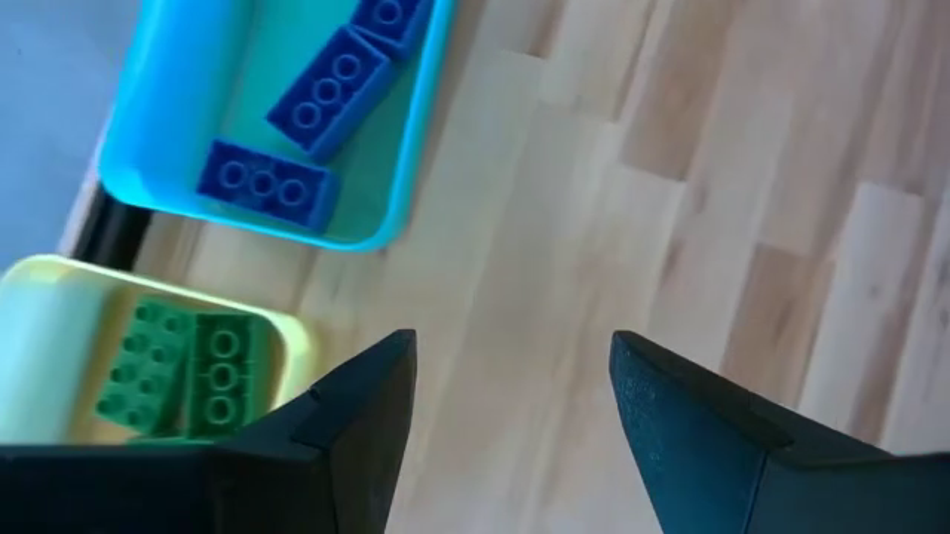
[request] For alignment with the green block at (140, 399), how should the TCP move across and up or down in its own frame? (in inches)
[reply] Go 7.0 inches to the left and 3.3 inches down.
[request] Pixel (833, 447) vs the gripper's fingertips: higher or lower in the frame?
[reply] Pixel (833, 447) is lower in the frame.
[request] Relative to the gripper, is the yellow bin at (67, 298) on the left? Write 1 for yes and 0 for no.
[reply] 1
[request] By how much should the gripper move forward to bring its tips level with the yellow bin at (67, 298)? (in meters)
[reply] Roughly 0.109 meters ahead of the tips.
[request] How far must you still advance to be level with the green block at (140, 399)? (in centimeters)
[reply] I'd say 10.2 centimeters.
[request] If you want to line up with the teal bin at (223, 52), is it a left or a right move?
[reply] That's left.
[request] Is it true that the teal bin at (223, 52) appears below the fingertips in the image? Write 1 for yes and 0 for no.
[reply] 0.
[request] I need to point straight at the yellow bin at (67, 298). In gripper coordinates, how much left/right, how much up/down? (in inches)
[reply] The sideways and vertical offset from the gripper's axis to the yellow bin at (67, 298) is 8.0 inches to the left and 1.3 inches down.
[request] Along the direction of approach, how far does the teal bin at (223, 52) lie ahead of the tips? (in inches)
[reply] 7.1 inches more.
